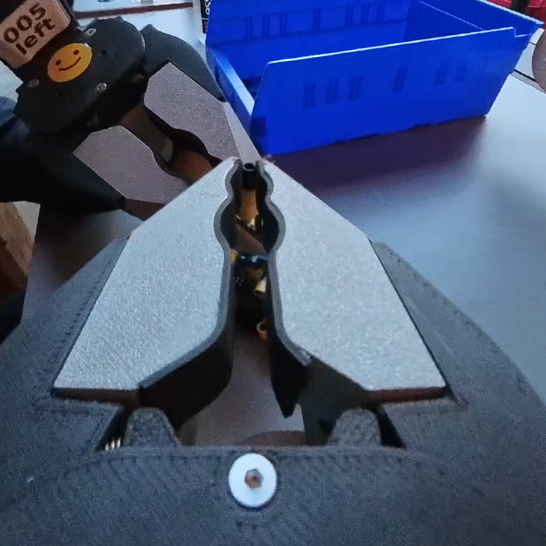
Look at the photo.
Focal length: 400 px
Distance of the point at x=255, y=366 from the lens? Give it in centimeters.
25.7 centimeters
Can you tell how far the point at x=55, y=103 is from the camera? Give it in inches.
7.1 inches
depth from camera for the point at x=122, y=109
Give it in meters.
0.191 meters
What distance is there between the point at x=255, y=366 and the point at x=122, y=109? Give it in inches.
6.5 inches
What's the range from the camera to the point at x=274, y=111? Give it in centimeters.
34.6 centimeters
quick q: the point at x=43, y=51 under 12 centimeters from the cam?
No
